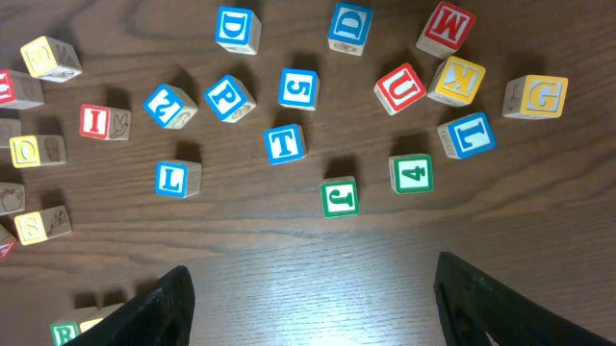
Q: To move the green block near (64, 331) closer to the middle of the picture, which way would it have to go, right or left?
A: Right.
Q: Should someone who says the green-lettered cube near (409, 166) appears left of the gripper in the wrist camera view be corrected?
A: Yes.
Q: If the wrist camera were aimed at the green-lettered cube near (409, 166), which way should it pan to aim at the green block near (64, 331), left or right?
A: Left.
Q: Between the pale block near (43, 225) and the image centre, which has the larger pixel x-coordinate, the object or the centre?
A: The centre.
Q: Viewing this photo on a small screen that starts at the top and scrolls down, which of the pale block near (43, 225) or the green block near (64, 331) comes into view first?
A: The pale block.
